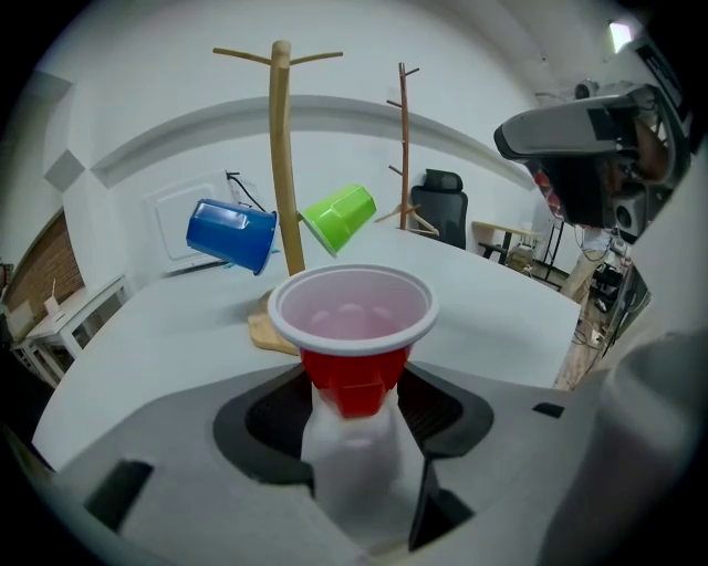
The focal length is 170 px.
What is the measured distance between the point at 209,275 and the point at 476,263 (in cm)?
67.5

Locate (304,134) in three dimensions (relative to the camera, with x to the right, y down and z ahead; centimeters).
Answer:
(-28.4, -85.4, 76.7)

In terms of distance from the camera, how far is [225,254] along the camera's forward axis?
13.9cm

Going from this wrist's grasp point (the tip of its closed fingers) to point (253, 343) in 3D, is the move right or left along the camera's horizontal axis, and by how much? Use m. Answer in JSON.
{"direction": "left", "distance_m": 0.120}

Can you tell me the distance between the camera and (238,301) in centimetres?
24.5

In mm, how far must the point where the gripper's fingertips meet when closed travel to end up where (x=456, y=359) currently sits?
103

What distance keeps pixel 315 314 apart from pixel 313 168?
41.60 inches

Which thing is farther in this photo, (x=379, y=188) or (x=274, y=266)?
(x=379, y=188)

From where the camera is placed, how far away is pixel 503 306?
0.681 ft

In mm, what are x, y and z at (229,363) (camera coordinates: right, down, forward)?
(-129, 87, 140)

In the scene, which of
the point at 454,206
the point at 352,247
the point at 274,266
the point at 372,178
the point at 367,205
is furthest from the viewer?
the point at 454,206

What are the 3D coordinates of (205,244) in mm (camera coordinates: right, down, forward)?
(-140, -34, 125)

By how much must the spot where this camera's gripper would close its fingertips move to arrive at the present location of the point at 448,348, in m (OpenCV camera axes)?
(0.092, 0.019, 0.045)

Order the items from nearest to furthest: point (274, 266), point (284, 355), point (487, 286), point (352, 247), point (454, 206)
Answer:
1. point (284, 355)
2. point (487, 286)
3. point (274, 266)
4. point (352, 247)
5. point (454, 206)

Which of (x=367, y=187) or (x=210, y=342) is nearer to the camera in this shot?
(x=210, y=342)

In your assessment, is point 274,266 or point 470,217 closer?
point 274,266

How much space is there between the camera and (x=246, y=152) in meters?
0.698

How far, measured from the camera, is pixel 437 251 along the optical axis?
1.477 ft

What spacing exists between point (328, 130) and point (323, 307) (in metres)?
1.161

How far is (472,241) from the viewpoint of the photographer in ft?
5.182

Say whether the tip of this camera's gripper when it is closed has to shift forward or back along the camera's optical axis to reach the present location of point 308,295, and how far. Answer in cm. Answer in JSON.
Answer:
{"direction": "back", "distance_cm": 2.1}

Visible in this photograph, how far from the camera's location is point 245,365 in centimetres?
14.1

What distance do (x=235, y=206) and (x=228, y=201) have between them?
0.337m

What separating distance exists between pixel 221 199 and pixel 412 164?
1226 mm

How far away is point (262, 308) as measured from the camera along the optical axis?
208 millimetres

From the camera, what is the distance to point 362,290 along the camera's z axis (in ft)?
0.328

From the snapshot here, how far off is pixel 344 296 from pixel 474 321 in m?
0.191
